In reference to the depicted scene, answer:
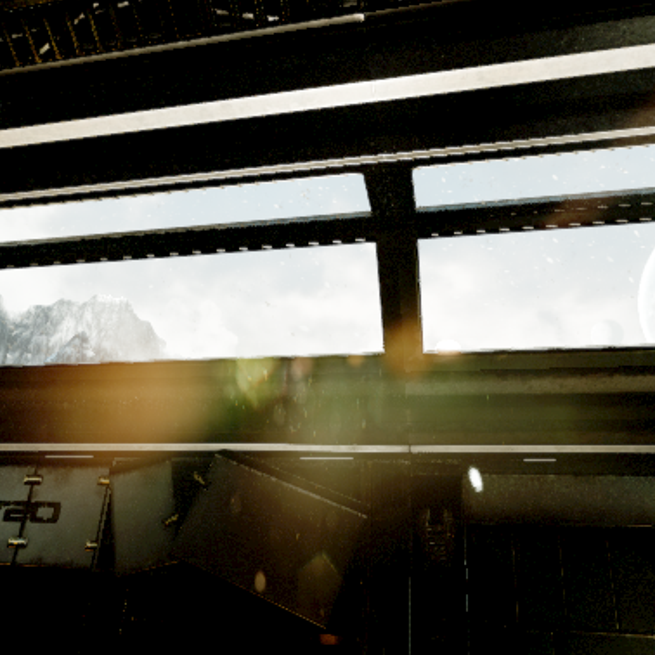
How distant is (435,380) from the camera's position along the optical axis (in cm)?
282

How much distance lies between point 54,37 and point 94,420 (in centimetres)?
212

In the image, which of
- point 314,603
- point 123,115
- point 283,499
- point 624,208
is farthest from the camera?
point 283,499

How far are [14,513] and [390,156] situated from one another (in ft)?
10.0

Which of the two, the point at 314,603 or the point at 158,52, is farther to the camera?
the point at 314,603

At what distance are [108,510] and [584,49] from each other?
323cm

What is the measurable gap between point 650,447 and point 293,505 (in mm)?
1856

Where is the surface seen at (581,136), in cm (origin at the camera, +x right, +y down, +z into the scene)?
(92, -69, 205)

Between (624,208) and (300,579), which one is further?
(300,579)

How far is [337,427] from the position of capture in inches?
119

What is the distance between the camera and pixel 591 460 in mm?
2804

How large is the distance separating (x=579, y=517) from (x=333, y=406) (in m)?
1.36

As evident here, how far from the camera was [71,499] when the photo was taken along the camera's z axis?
332cm

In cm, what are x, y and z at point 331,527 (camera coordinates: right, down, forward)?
(2, 107, 289)

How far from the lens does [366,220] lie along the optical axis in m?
2.58

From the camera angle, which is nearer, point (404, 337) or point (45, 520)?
point (404, 337)

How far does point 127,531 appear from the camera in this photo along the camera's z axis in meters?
3.14

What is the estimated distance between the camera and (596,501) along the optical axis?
2.72 m

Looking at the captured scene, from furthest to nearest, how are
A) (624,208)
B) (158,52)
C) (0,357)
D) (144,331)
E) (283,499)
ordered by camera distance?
(144,331), (0,357), (283,499), (624,208), (158,52)

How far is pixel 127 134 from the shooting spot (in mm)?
2175

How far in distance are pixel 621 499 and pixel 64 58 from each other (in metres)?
3.04

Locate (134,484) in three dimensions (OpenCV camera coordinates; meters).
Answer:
(-1.15, 0.95, 3.26)

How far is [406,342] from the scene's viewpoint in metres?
2.78
